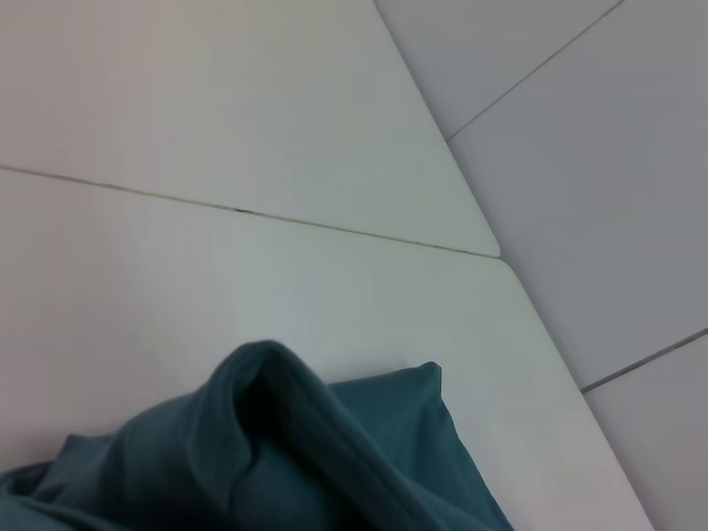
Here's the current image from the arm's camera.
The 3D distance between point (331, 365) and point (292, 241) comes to 4.4 in.
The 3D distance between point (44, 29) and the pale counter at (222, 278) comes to 8.3 in.
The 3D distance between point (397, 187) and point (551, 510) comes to 14.5 in.
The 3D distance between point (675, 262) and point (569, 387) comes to 7.4 in.
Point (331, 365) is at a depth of 19.5 in.
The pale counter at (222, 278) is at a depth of 18.1 in.
